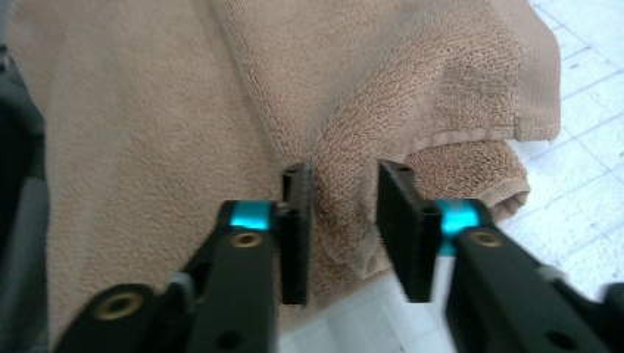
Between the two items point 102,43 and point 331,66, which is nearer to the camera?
point 331,66

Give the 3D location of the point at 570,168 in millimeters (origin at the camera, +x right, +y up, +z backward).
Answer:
(115, 3, -142)

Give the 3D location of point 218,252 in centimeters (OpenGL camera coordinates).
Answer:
(-1.9, -1.6, -6.5)

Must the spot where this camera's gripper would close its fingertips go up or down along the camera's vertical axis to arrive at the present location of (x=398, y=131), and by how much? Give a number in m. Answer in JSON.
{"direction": "up", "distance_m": 0.024}

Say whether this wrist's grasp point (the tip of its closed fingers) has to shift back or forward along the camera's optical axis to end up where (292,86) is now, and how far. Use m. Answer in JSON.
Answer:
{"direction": "forward", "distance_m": 0.052}

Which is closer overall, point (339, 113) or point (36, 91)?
point (339, 113)

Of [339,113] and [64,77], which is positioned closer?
[339,113]

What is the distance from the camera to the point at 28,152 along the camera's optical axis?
0.861ft

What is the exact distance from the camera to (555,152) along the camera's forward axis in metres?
0.146

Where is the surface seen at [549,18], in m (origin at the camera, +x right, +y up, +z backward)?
(0.137, 0.091, -0.182)

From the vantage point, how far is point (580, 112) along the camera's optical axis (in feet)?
0.504

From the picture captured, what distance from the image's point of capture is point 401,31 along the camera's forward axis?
150 millimetres

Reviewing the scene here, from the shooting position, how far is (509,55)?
0.407 feet

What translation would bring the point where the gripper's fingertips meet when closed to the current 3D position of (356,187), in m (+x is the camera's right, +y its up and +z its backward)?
(0.008, 0.002, -0.004)

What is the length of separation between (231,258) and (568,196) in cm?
14.6

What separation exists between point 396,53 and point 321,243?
0.280 feet

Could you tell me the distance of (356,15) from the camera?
0.177m

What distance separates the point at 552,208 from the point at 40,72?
32.9cm

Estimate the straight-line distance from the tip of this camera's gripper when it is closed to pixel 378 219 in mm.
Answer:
19

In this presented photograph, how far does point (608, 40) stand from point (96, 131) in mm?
287

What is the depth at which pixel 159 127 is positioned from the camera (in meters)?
0.173

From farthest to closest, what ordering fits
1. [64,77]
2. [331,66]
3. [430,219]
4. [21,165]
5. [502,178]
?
[21,165]
[64,77]
[331,66]
[502,178]
[430,219]

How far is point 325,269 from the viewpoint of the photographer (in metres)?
0.122

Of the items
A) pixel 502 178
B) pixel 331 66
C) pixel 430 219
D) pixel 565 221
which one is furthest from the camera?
pixel 331 66

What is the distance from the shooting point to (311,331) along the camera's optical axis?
113 millimetres

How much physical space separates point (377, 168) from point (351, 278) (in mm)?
43

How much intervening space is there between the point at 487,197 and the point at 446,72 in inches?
2.13
